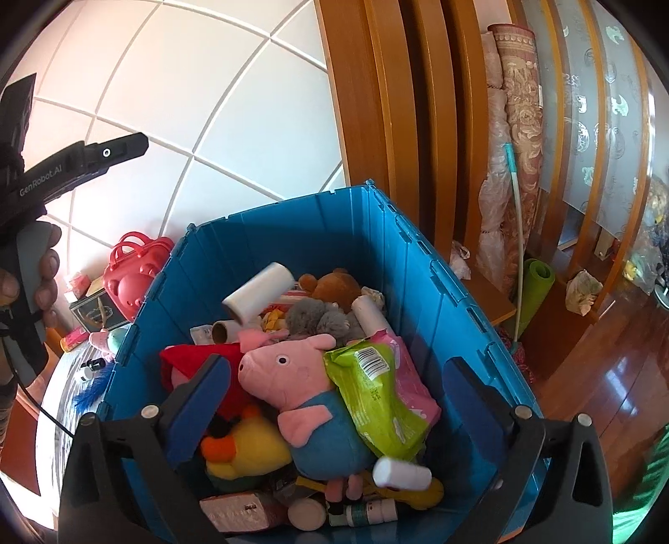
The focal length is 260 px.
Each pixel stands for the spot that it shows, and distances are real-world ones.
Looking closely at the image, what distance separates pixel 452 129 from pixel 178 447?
2.795 feet

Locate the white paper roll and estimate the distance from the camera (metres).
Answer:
(257, 293), 0.348 metres

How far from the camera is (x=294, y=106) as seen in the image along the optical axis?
0.62 m

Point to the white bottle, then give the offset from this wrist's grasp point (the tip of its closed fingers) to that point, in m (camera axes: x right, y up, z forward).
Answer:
[401,473], offset (0.062, -0.141, 0.059)

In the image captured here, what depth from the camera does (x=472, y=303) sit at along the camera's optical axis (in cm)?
21.4

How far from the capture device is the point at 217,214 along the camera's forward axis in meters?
0.76

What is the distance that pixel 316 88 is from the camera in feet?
1.96

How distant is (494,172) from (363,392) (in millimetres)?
877

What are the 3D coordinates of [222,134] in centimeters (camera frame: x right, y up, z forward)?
(-32.8, 43.9, 61.3)

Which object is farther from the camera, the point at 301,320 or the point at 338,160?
the point at 338,160

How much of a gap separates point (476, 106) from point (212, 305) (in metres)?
0.92

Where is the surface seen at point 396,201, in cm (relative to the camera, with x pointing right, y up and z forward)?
(18.7, 24.6, 72.3)

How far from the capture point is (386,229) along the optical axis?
1.363 ft

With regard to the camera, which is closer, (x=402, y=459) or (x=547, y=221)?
(x=402, y=459)

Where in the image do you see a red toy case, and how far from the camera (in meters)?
[134,275], 0.614 meters

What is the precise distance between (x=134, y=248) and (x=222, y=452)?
0.68 meters

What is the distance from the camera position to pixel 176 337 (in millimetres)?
343

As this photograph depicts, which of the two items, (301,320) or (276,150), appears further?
(276,150)

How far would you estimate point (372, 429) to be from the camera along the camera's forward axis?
0.729ft

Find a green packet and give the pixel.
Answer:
(371, 389)

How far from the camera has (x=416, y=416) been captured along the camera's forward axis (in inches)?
9.62

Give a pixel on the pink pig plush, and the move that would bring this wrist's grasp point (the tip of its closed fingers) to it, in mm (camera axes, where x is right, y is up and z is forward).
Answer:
[292, 376], offset (-45, -62, 131)

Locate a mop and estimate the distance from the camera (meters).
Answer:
(519, 250), 0.877 meters
